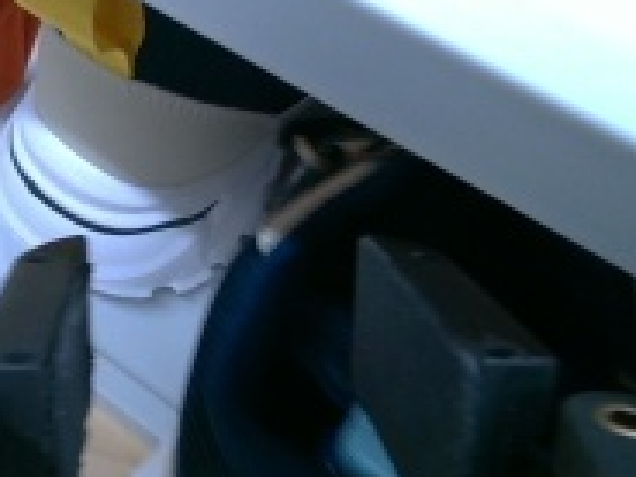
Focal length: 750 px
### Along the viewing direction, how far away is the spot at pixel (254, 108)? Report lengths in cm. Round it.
Around 19 cm.

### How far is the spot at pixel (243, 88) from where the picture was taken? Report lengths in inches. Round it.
Somewhere near 7 in.

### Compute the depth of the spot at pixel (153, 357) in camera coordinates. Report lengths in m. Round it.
About 0.22 m.

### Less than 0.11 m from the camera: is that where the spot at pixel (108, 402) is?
Nope

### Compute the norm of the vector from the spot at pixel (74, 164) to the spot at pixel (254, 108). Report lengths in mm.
Roughly 50 mm.

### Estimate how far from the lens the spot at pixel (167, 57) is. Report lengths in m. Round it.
0.16 m.

